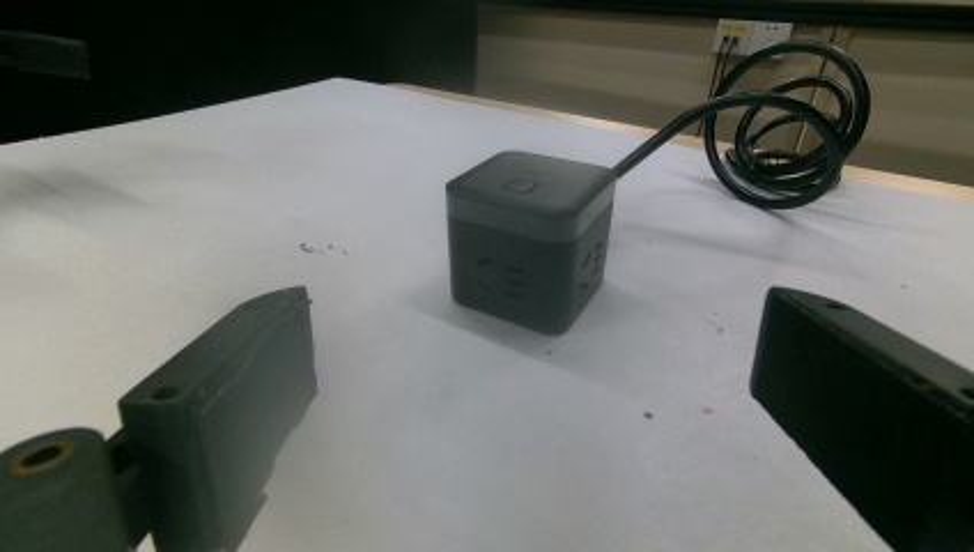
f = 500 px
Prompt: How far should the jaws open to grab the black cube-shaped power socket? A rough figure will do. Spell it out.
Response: seven centimetres

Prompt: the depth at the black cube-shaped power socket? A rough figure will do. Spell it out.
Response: nineteen centimetres

